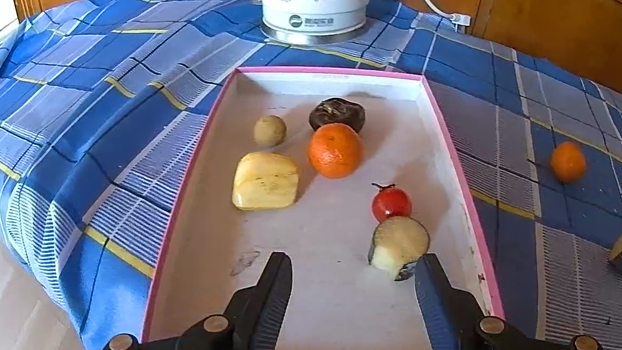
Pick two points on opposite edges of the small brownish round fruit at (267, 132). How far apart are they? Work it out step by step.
Real span: about 2.6 cm
Edge pixels: (253, 132), (286, 132)
Apparent span = 286 - 253 = 33 px
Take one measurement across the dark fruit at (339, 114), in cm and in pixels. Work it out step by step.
Real span: about 4.4 cm
Edge pixels: (311, 113), (365, 116)
Apparent span = sqrt((365 - 311)^2 + (116 - 113)^2) = 54 px
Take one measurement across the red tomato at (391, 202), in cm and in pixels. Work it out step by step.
Real span: about 2.6 cm
Edge pixels: (371, 202), (411, 202)
Apparent span = 411 - 371 = 40 px
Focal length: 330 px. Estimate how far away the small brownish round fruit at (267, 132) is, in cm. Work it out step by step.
Distance = focal length * real span / apparent span = 330 * 2.6 / 33 = 26.0 cm
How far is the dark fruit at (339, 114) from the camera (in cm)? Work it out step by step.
Distance = focal length * real span / apparent span = 330 * 4.4 / 54 = 26.9 cm
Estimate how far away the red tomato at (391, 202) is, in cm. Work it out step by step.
Distance = focal length * real span / apparent span = 330 * 2.6 / 40 = 21.4 cm
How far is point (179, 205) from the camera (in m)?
0.185
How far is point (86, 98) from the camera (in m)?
0.275
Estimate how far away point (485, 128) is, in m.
0.318
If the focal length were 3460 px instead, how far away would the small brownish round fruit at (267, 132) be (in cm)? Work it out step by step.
Distance = focal length * real span / apparent span = 3460 * 2.6 / 33 = 272.6 cm
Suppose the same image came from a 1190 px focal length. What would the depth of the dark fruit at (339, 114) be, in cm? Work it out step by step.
Distance = focal length * real span / apparent span = 1190 * 4.4 / 54 = 97.0 cm
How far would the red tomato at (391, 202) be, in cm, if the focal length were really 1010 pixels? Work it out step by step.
Distance = focal length * real span / apparent span = 1010 * 2.6 / 40 = 65.7 cm
